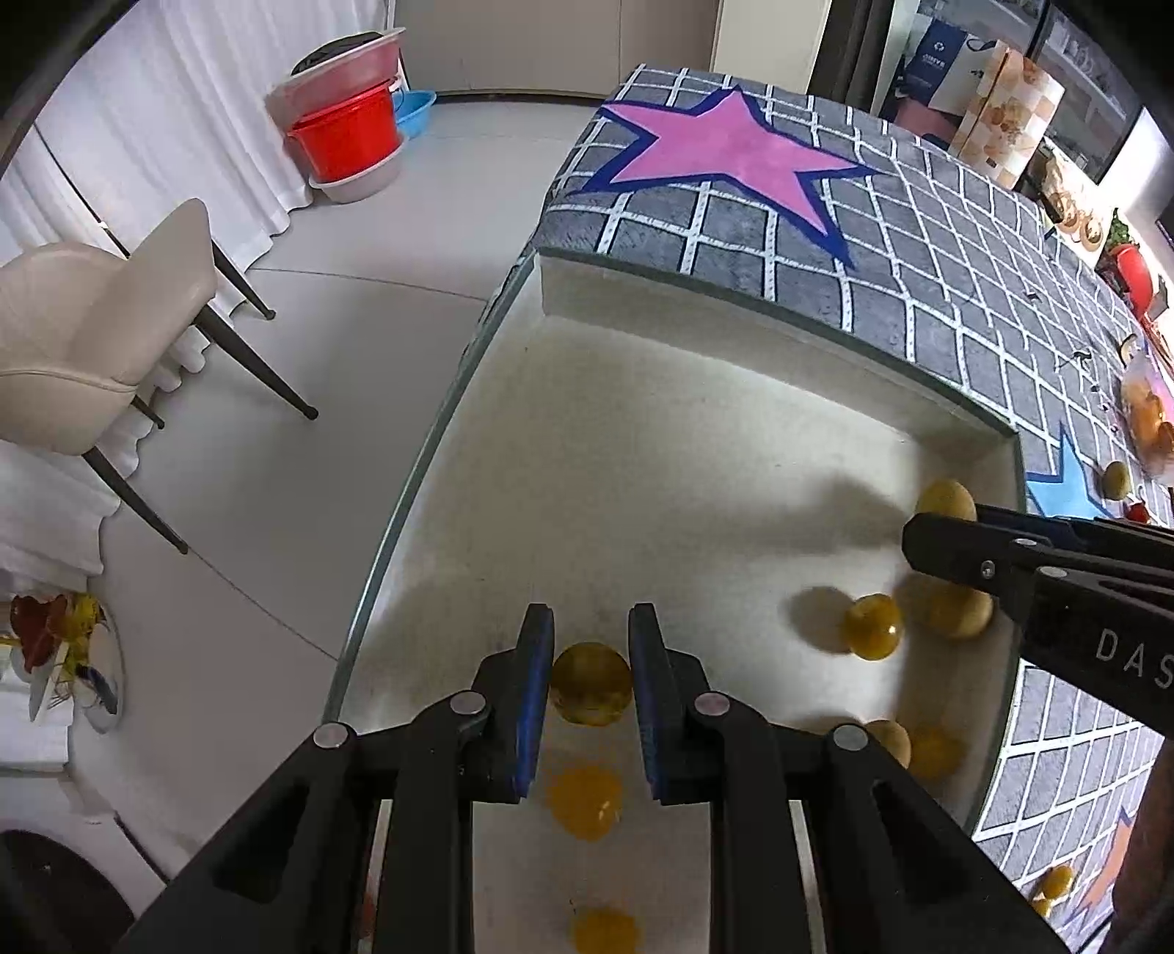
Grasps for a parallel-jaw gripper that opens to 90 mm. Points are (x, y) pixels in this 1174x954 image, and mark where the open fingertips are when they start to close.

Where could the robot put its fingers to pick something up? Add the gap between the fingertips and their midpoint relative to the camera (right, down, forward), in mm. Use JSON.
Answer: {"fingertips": [[858, 567], [863, 693]], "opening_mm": 44, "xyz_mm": [92, 44, 129]}

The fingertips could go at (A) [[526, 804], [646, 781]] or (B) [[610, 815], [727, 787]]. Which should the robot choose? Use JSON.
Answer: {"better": "A", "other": "finger_hits_object"}

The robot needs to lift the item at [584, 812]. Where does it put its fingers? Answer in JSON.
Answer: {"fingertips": [[511, 788], [655, 793]]}

